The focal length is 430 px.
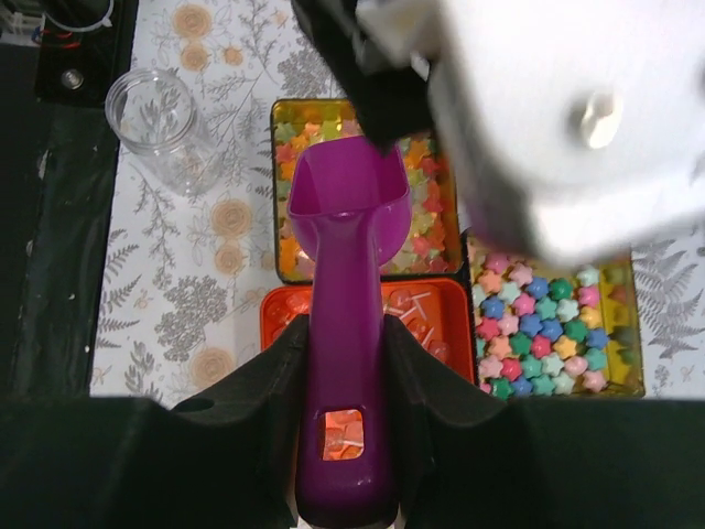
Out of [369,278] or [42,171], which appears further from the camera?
[42,171]

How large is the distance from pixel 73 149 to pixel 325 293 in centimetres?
41.0

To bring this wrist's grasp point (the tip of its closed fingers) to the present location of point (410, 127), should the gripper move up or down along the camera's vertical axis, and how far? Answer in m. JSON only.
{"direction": "up", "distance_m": 0.056}

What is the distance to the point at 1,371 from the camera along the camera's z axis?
0.385 metres

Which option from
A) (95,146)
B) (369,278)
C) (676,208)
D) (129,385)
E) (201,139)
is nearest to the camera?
(676,208)

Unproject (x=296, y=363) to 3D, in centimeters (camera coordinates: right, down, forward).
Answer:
(-1.3, 2.2, 10.1)

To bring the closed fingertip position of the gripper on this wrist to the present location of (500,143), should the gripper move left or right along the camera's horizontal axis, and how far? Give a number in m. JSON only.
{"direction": "right", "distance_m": 0.021}

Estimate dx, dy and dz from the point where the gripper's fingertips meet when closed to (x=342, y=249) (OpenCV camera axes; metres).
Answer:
(-0.002, -0.026, 0.005)

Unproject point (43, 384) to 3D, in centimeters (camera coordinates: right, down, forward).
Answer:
(-28.2, 10.4, 39.0)

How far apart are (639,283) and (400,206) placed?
0.418 metres

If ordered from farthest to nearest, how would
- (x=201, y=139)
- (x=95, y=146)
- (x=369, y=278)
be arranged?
(x=95, y=146)
(x=201, y=139)
(x=369, y=278)

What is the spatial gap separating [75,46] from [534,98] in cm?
51.5

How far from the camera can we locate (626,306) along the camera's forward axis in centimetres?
42.8

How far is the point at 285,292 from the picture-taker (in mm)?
389

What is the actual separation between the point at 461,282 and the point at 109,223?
342 mm

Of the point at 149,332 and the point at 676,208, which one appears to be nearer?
the point at 676,208

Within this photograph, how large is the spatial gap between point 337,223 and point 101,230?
13.46 inches

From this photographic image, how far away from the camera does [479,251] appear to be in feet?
1.466

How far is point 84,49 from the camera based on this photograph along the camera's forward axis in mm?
425

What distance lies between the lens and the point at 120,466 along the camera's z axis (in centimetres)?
3.2

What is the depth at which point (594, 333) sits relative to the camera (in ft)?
1.451

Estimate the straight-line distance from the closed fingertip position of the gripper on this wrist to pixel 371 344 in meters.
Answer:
0.032

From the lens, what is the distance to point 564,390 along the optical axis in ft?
1.418

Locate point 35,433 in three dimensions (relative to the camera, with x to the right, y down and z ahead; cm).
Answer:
(-2.4, 1.2, 3.3)

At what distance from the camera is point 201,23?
0.451 metres

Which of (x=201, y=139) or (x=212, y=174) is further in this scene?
(x=212, y=174)

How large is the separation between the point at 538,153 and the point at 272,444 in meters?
0.059
